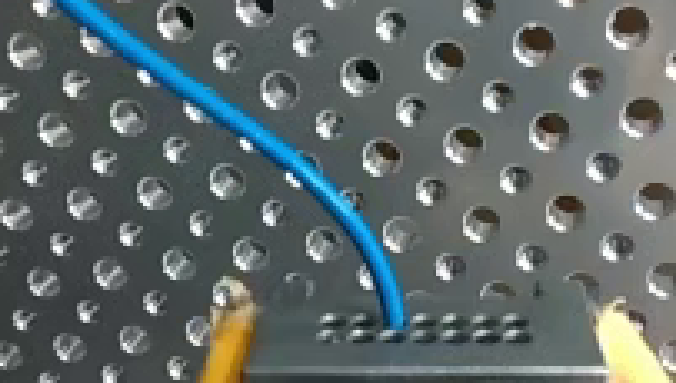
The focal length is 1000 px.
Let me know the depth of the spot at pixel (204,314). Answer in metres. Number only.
0.265
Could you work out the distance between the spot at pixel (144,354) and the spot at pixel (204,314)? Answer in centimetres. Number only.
2.3
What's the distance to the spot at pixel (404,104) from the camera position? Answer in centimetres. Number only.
22.9
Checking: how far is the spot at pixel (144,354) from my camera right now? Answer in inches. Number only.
10.8
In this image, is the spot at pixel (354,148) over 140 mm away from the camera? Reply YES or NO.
YES.
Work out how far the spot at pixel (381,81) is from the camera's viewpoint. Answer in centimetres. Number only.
22.8
